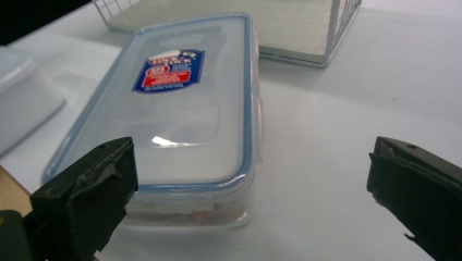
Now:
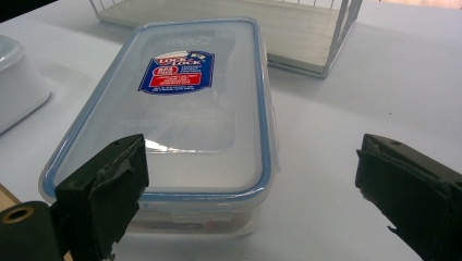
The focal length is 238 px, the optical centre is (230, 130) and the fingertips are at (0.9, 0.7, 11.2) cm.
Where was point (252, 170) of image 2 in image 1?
[234, 160]
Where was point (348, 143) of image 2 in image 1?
[349, 132]
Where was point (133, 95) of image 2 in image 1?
[127, 95]
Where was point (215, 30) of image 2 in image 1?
[207, 28]
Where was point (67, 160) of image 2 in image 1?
[66, 158]
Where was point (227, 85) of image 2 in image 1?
[215, 80]
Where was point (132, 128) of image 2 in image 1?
[125, 127]
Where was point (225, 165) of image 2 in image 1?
[209, 156]
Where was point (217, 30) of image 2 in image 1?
[210, 28]
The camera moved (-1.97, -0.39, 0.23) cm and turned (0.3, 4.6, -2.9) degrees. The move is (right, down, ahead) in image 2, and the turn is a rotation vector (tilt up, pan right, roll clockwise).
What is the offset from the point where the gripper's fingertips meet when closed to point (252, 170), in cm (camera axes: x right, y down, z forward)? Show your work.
Same point in image 1: (234, 160)
Lens distortion: small
Corrected for the turn = (234, 160) rotated by (-0.3, -4.6, 2.9) degrees = (213, 161)
Parallax in x = 213 − 252 = -39 px
Pixels from centre = 213 − 230 = -17 px
Depth = (focal length × move right − pixels from centre × move ahead) / parallax = (238 × (-1.97) − (-17) × 0.23) / (-39) = (-468.86 − (-3.91)) / (-39) = -464.95 / (-39) = 11.9 cm
Right of the camera = (x − centre x) × depth / focal length = (252 − 230) × 11.9 / 238 = 1.1 cm
Down from the camera = (y − centre y) × depth / focal length = (170 − 130) × 11.9 / 238 = 2.0 cm
From the fingertips = (right, down, depth) − fingertips = (1.1, 2.0, 11.9) − (0.9, 0.7, 11.2) = (0.2, 1.3, 0.7) cm
Between the fingers? maybe
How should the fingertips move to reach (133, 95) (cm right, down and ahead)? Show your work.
Same point in image 1: (127, 95)
Lens distortion: small
Corrected for the turn = (127, 95) rotated by (-0.3, -4.6, 2.9) degrees = (106, 89)
Parallax in x = 106 − 133 = -27 px
Pixels from centre = 106 − 230 = -124 px
Depth = (focal length × move right − pixels from centre × move ahead) / parallax = (238 × (-1.97) − (-124) × 0.23) / (-27) = (-468.86 − (-28.52)) / (-27) = -440.34 / (-27) = 16.3 cm
Right of the camera = (x − centre x) × depth / focal length = (133 − 230) × 16.3 / 238 = -6.6 cm
Down from the camera = (y − centre y) × depth / focal length = (95 − 130) × 16.3 / 238 = -2.4 cm
From the fingertips = (right, down, depth) − fingertips = (-6.6, -2.4, 16.3) − (0.9, 0.7, 11.2) = (-7.5, -3.1, 5.1) cm
Between the fingers? no
